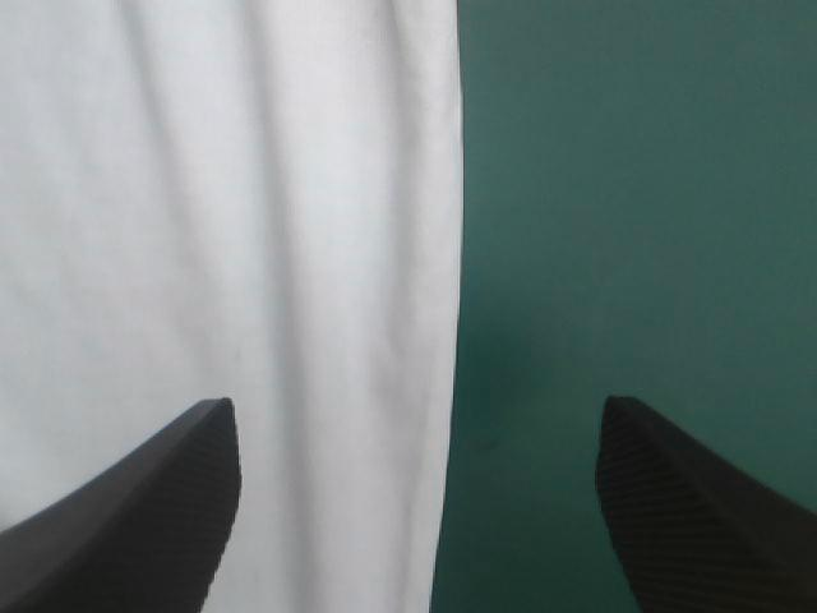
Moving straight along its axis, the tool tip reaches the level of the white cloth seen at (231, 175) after 0.113 meters.
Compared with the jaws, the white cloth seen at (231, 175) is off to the left.
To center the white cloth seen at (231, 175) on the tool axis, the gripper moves 0.062 meters to the left and 0.029 meters up.
